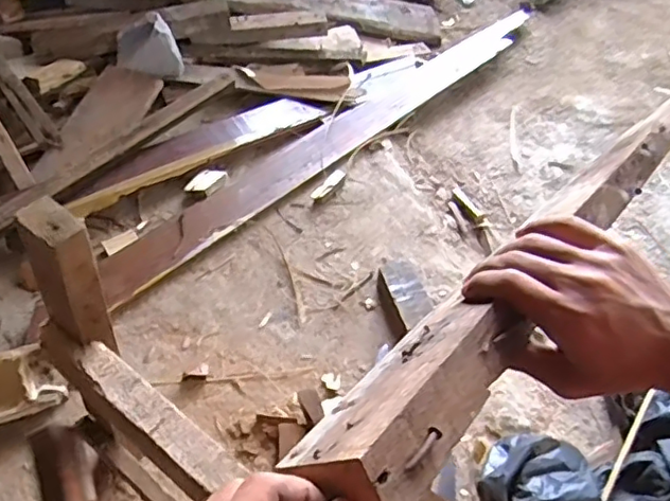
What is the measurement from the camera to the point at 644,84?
5.086 feet

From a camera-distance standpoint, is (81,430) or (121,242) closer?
(81,430)

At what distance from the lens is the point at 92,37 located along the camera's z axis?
4.363 ft

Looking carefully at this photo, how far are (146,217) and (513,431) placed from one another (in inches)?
27.60

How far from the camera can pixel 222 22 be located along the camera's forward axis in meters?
1.362

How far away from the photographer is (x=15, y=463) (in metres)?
0.794

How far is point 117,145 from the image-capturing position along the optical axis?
113.8 cm

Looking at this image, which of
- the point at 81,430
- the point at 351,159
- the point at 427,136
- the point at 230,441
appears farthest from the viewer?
the point at 427,136

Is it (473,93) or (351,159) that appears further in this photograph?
(473,93)

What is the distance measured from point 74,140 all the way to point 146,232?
263 millimetres

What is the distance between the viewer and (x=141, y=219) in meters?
1.105

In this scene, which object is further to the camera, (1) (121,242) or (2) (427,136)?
(2) (427,136)

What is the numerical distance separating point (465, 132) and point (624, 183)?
78.0cm

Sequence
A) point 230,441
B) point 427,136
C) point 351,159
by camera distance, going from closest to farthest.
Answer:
point 230,441 < point 351,159 < point 427,136

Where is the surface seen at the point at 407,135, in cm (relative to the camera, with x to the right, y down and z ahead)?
(15.6, -24.9, 135.6)

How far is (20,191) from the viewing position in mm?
1049

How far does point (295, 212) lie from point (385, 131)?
0.302m

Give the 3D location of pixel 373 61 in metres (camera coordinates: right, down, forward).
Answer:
(0.087, -0.429, 1.429)

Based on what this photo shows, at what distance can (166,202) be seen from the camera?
113.5cm

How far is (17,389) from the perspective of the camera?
835mm

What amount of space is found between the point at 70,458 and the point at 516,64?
1.327m

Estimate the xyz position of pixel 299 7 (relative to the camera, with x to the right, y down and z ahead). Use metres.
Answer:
(-0.083, -0.562, 1.449)

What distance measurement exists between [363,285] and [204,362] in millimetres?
286
